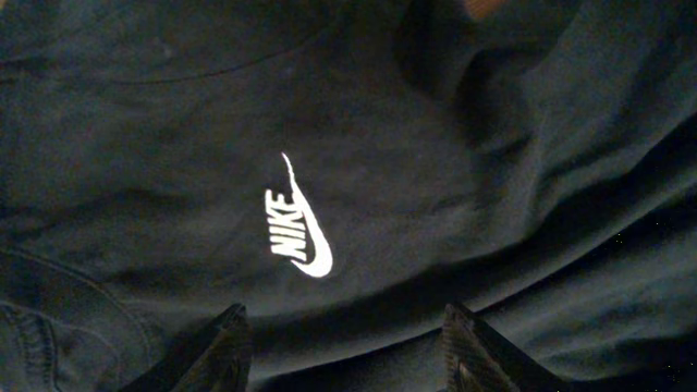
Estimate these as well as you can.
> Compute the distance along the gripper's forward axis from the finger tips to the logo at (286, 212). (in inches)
2.3 inches
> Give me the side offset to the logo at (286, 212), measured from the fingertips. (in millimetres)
left by 26 millimetres
